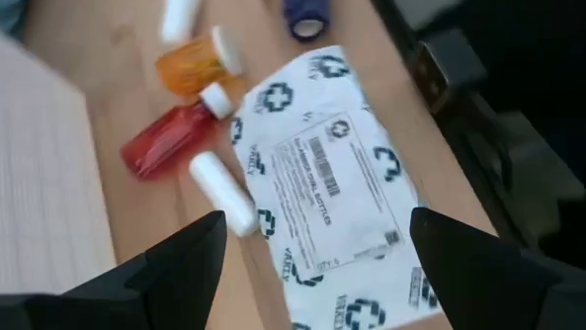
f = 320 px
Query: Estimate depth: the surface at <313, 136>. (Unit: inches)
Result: 9 inches.
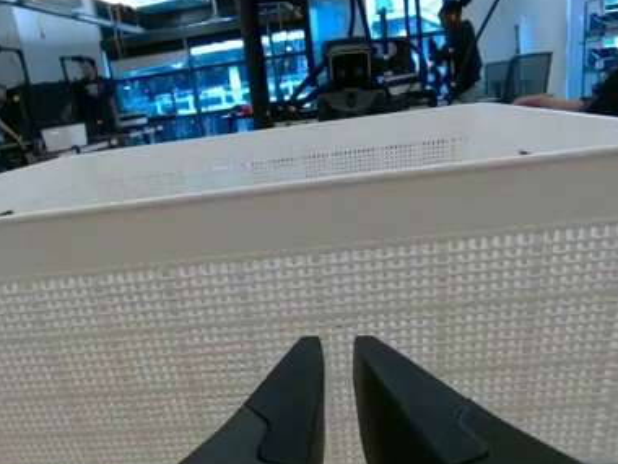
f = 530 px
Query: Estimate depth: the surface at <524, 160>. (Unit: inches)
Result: 6 inches.
